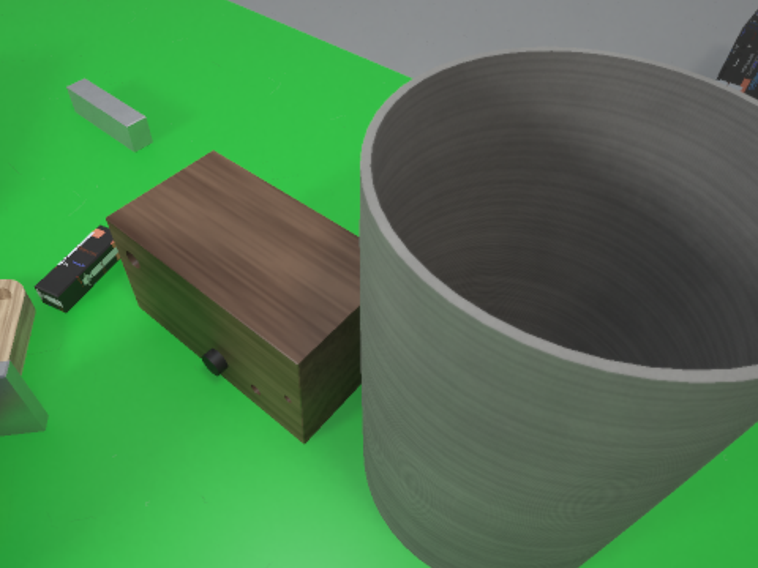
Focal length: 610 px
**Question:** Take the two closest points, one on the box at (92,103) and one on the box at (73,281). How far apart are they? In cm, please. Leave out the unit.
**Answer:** 9

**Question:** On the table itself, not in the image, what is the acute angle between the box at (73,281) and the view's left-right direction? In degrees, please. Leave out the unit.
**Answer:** 67

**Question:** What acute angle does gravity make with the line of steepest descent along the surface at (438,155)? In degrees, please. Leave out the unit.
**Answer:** 2

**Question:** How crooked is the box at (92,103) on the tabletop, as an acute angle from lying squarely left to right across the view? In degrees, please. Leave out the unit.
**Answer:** 39

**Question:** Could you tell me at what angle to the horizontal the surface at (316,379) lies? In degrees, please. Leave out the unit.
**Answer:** 90

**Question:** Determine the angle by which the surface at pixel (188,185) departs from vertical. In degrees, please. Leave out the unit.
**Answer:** 90

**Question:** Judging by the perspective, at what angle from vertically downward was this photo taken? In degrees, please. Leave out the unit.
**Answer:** 40

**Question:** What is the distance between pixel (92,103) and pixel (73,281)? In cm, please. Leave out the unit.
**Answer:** 18

